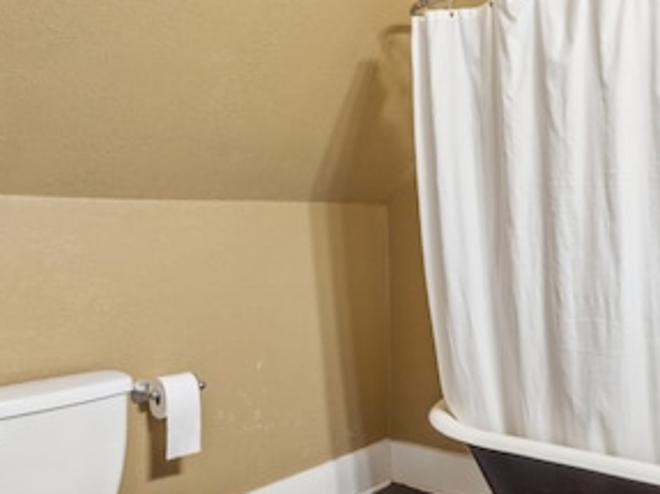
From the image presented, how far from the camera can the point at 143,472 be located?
2.24 m

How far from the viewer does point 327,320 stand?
8.93 feet

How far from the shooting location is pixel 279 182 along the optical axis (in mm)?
2482

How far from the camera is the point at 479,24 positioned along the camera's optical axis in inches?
74.6

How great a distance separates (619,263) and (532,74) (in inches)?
23.1

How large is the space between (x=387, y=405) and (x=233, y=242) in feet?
3.49

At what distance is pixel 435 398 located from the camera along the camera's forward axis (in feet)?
9.01

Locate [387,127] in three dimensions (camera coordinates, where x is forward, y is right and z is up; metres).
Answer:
(2.50, 0.23, 0.46)

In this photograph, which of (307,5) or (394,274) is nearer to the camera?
(307,5)

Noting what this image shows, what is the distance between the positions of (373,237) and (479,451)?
4.09ft

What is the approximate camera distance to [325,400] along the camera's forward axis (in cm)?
272

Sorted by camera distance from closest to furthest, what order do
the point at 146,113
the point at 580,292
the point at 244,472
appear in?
1. the point at 580,292
2. the point at 146,113
3. the point at 244,472

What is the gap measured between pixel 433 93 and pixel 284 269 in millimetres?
963

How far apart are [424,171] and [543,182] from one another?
42 cm

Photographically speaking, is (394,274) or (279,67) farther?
(394,274)

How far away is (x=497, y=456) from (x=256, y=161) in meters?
1.26

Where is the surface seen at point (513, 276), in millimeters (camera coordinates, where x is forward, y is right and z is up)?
(1832, 541, -88)

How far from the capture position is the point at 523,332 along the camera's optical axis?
1824mm

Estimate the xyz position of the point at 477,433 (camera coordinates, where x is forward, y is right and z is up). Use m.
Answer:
(1.82, 0.43, -0.53)

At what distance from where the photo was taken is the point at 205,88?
2.02 meters

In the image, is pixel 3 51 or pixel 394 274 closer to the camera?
pixel 3 51

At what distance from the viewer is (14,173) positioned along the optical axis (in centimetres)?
195

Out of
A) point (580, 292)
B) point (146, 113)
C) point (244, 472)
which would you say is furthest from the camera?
point (244, 472)
